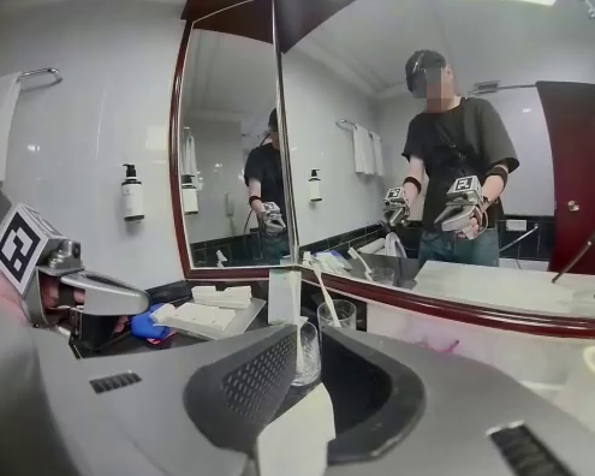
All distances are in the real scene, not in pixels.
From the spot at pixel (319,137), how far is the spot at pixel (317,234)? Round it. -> My estimate is 23 in.
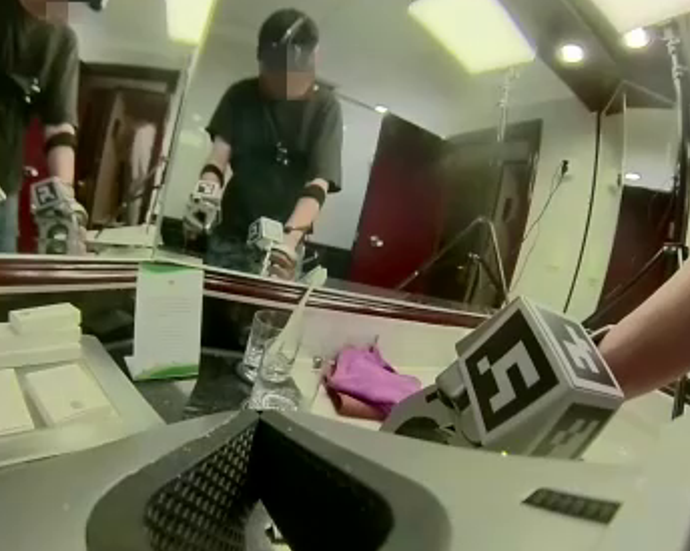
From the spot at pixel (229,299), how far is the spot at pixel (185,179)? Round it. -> My estimate is 58 in.
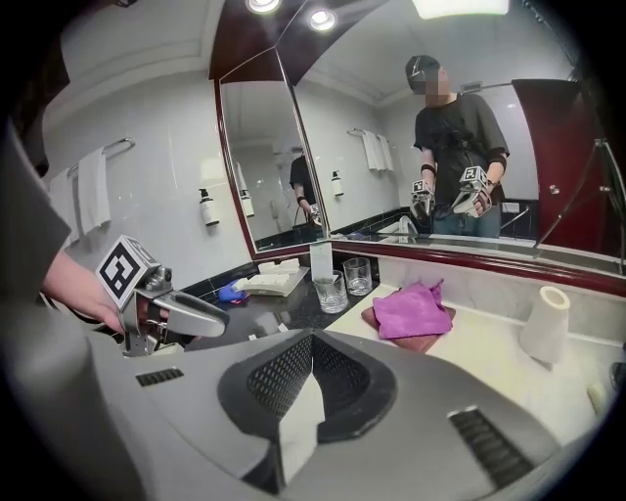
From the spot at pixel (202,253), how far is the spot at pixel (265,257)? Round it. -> My estimate is 12 in.
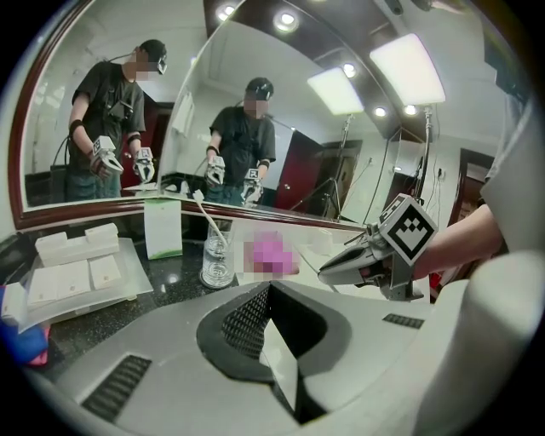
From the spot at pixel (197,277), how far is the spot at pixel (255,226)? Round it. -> My estimate is 10 in.
